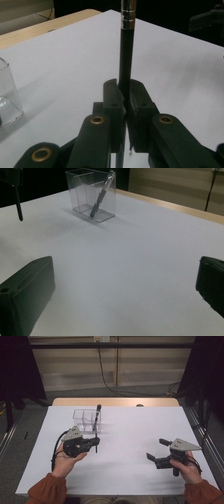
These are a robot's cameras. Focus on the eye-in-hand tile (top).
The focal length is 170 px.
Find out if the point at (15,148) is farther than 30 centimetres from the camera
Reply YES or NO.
NO
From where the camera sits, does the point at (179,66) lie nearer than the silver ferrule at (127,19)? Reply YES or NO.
NO
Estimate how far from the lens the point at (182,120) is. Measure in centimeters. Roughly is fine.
27
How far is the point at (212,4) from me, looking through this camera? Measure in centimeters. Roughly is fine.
82
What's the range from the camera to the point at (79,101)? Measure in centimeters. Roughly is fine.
27
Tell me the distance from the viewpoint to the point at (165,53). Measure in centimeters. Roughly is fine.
42
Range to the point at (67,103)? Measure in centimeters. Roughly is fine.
27
